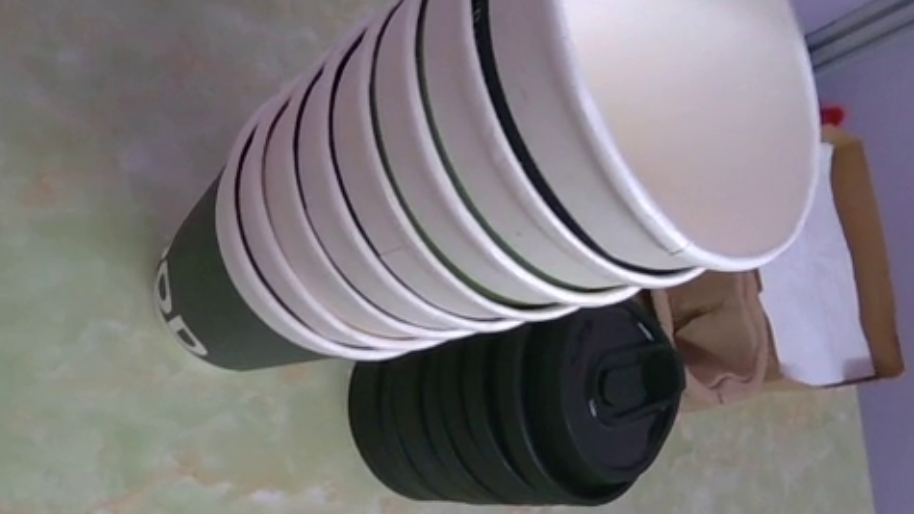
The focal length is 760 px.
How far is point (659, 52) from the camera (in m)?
0.173
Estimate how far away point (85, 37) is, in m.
0.308
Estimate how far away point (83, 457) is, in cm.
27.9
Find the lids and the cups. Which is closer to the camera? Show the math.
Lids: at (522, 411), depth ≈ 26.7 cm
Cups: at (455, 141), depth ≈ 14.2 cm
Comparison: 14.2 < 26.7
Closer: cups
